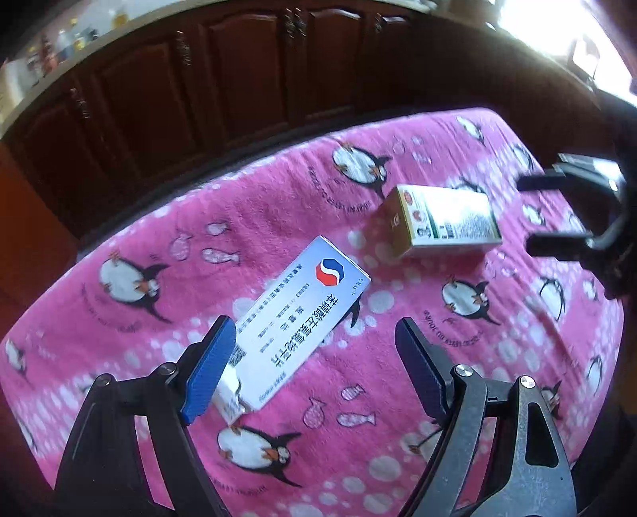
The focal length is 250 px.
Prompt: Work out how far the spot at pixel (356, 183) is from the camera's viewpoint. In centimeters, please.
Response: approx. 18.2 cm

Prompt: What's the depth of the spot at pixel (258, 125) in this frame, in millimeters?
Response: approx. 937 mm

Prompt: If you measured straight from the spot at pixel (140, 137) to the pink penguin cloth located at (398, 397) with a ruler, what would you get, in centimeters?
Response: approx. 103.2 cm

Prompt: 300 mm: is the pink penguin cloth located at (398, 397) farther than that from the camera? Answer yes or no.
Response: no

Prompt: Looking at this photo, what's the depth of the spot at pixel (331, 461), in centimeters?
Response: approx. 11.5 cm

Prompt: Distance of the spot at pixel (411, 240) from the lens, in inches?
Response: approx. 6.2 in

